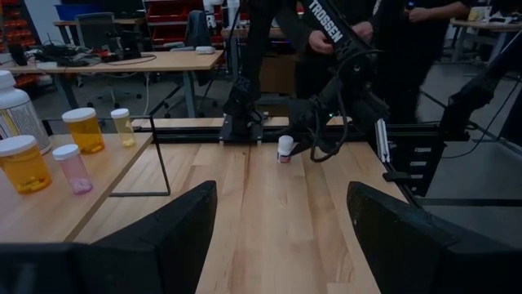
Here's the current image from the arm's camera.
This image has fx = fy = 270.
Input: Tell me the along-axis distance from the gripper's tips to the pink vial @ (66, 154). Use m.
Output: About 0.196 m
Input: So is the small yellow vial @ (80, 118) left of the fingers, or right of them?
Output: Left
Input: The small yellow vial @ (80, 118): how far in front of the fingers, along the direction the hand points (m)?
Output: About 0.303 m
Input: sideways offset the pink vial @ (66, 154) vs gripper
Use m.
Output: Left: 0.247 m
